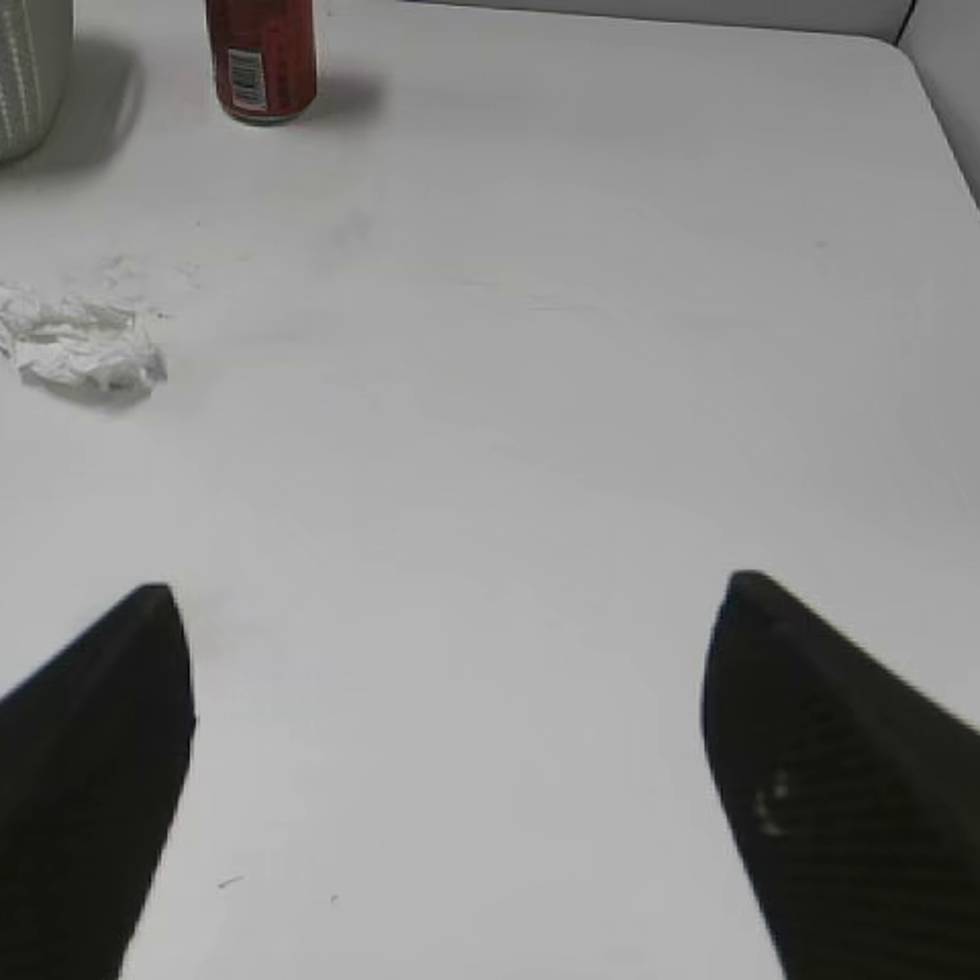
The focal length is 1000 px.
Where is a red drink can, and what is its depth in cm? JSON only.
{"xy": [264, 39], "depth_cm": 50.2}
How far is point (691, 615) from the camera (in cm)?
37.0
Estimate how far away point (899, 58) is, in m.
0.62
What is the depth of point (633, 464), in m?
0.41
